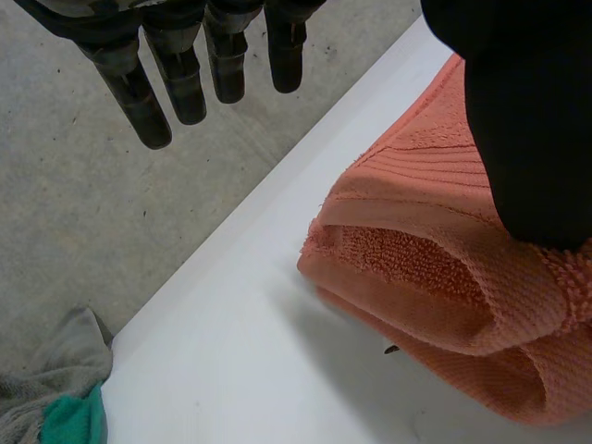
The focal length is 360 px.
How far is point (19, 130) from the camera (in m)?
0.500
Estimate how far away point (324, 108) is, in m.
0.649
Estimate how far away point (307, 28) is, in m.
0.621
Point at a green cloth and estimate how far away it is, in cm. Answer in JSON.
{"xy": [75, 420], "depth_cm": 32.5}
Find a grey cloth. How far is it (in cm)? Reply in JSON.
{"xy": [75, 360], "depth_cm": 47.5}
